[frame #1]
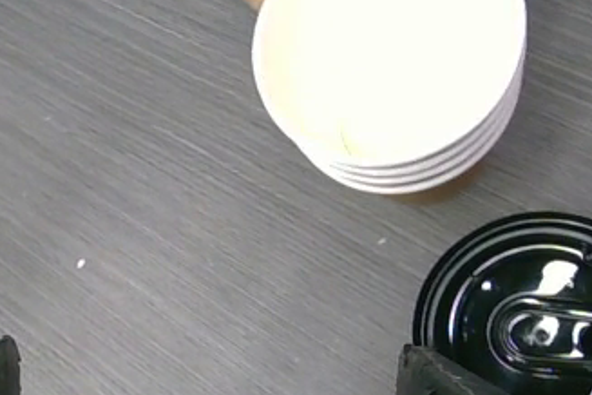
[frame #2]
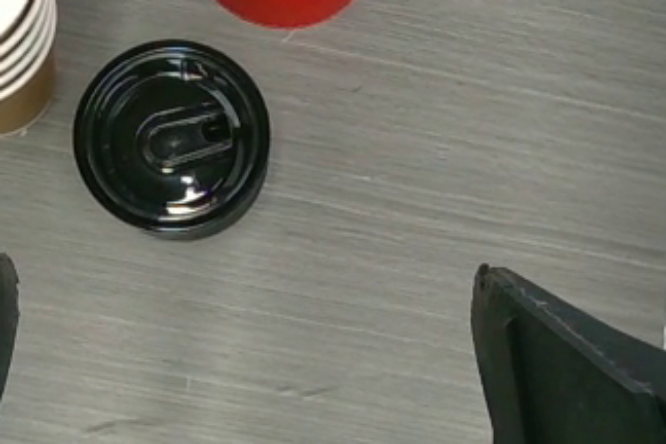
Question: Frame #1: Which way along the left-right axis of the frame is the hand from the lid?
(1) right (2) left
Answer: 2

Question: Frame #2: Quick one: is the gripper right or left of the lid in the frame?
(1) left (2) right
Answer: 2

